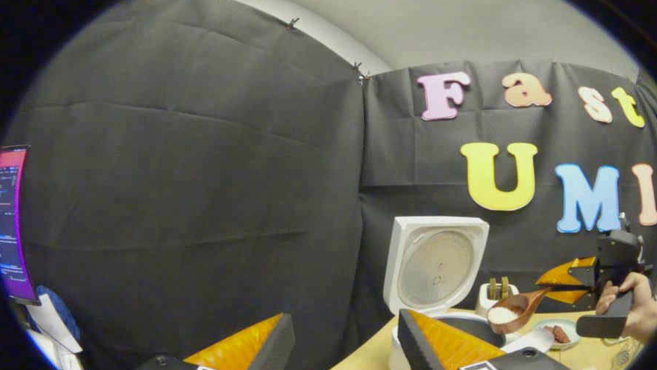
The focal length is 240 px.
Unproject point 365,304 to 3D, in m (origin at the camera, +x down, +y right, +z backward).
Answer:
(0.666, 0.184, -1.008)

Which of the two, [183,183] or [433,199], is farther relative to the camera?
[433,199]

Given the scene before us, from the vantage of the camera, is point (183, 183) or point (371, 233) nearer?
point (183, 183)

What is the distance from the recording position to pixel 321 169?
102.4cm

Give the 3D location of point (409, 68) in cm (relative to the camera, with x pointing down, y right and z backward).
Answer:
(-84.1, 48.3, -123.2)

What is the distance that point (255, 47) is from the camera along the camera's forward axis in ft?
2.554

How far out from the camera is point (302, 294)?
2.785 feet

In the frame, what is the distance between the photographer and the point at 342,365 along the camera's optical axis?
0.420 m

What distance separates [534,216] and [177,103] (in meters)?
1.327

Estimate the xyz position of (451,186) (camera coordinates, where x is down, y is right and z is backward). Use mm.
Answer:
(-4, 534, -920)

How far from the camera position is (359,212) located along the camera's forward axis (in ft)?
3.865

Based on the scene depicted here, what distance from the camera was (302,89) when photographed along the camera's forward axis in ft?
3.205

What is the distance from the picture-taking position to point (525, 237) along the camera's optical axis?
659 millimetres

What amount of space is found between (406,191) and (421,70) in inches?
33.40

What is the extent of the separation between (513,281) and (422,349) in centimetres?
94.9

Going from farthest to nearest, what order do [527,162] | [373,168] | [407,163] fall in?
[373,168], [407,163], [527,162]

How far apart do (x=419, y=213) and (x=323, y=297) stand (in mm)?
610

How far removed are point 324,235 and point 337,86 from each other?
0.892 meters

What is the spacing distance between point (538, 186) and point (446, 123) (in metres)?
0.546

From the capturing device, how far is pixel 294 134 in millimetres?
922

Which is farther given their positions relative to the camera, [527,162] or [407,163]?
[407,163]

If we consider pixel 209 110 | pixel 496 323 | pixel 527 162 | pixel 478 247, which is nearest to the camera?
pixel 496 323

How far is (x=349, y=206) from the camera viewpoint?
1133 mm
